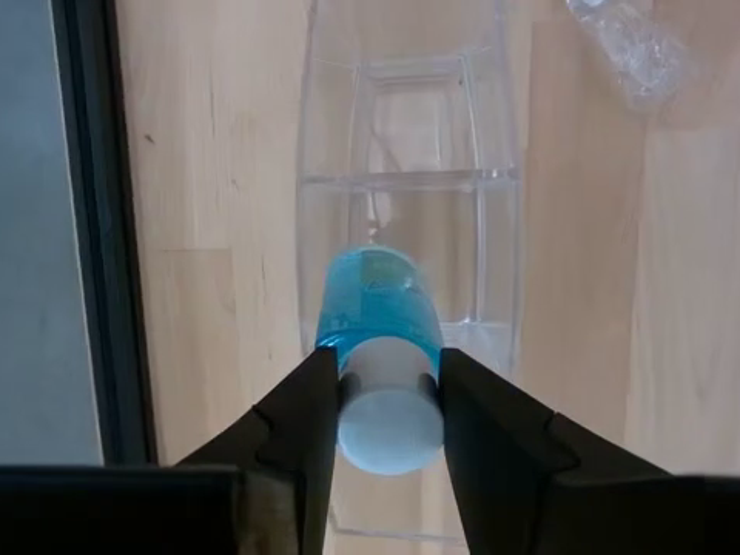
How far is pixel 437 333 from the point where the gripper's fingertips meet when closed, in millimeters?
24

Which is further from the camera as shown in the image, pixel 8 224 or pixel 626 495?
pixel 8 224

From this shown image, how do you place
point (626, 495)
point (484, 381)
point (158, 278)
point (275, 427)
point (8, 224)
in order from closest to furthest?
point (626, 495)
point (275, 427)
point (484, 381)
point (158, 278)
point (8, 224)

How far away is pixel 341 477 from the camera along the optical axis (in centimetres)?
25.7

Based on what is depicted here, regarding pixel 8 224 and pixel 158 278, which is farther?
pixel 8 224

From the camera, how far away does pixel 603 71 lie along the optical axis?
0.215m

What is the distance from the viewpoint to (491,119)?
223mm

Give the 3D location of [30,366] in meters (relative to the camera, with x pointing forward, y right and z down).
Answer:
(1.256, -0.901, 0.235)

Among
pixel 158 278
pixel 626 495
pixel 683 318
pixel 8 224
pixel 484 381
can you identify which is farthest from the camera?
pixel 8 224

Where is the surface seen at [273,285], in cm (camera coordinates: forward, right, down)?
(24.6, -4.8, 0.4)

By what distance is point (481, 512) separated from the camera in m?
0.079

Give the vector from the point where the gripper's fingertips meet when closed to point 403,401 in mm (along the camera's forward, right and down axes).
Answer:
(-13, 3, 4)

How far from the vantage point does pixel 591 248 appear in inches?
8.92

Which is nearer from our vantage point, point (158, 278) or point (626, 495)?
point (626, 495)

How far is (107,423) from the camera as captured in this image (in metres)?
0.254

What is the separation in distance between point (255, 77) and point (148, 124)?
0.194ft

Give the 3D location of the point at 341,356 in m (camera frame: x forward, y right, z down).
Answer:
(0.112, -0.007, 0.018)

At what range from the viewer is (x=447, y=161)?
8.96 inches

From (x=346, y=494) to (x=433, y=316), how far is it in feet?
0.525

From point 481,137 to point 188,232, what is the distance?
0.484 ft

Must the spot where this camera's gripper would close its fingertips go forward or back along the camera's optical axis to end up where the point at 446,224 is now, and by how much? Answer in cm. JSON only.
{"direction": "forward", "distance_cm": 12.2}

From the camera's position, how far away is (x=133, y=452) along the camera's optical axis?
260mm

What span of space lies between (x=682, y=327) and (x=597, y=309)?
3.6 centimetres

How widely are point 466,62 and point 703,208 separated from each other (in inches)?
4.66

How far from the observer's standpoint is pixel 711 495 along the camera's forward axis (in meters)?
0.037

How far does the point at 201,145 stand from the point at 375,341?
0.563 feet

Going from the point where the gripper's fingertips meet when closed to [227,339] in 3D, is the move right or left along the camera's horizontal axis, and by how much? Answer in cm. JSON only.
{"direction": "left", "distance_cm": 7.7}
